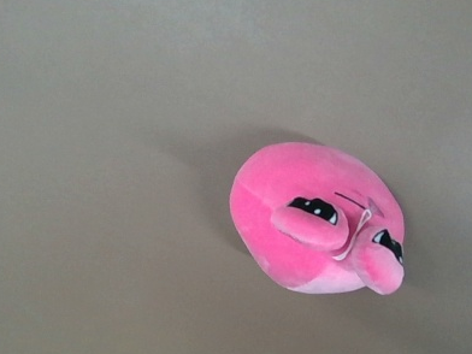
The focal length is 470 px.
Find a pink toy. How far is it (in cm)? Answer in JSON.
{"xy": [319, 222], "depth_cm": 37.2}
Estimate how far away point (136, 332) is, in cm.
61.6
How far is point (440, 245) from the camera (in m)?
0.545
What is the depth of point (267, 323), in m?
0.595
